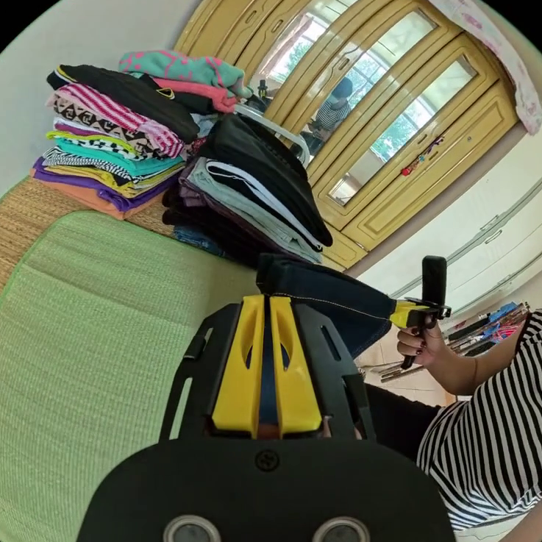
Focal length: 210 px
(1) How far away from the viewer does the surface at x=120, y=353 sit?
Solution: 13.1 inches.
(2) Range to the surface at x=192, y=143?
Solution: 19.9 inches.
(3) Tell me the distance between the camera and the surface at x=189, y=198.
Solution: 19.8 inches.
